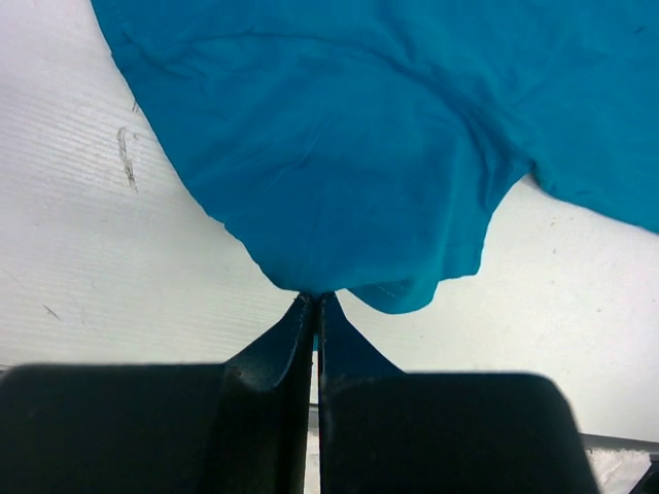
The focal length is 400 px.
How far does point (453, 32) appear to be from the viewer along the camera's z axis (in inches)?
7.30

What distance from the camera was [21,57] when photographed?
5.97 inches

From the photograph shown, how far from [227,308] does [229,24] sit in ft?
0.441

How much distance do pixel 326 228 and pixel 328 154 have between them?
0.121ft

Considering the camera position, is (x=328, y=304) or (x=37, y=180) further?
(x=37, y=180)

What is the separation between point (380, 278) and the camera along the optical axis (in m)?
0.212

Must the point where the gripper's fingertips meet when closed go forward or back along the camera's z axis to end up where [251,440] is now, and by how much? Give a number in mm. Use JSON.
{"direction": "back", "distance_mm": 100}

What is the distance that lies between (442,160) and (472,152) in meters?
0.018

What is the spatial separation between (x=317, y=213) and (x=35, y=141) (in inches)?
4.87

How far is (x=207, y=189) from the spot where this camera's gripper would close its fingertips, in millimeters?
82

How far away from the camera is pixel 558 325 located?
0.282 metres

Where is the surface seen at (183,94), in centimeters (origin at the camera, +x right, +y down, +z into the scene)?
(-6.5, -6.6, 17.0)

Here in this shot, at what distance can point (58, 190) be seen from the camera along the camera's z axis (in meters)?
0.173

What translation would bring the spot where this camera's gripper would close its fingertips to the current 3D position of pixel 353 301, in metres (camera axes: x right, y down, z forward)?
(0.018, 0.005, 0.084)

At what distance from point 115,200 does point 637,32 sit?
0.274 m

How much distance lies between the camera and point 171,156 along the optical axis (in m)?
0.176

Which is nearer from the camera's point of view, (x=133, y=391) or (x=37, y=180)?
(x=133, y=391)

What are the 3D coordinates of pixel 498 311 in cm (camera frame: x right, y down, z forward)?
(10.7, 4.0, 26.3)

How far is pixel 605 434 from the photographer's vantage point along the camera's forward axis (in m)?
0.350

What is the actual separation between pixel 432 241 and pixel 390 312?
0.048 meters

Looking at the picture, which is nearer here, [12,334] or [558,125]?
[12,334]

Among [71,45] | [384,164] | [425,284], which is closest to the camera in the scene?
[71,45]

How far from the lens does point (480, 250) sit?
235 millimetres

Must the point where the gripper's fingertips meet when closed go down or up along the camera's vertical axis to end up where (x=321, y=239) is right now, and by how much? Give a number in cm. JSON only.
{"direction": "up", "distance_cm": 3.0}

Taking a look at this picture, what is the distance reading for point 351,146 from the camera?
20.1 cm

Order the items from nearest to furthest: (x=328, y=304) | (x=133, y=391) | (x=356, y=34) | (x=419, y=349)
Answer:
1. (x=133, y=391)
2. (x=328, y=304)
3. (x=356, y=34)
4. (x=419, y=349)

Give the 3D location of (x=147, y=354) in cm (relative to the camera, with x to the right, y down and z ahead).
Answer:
(-10.1, 5.6, 21.3)
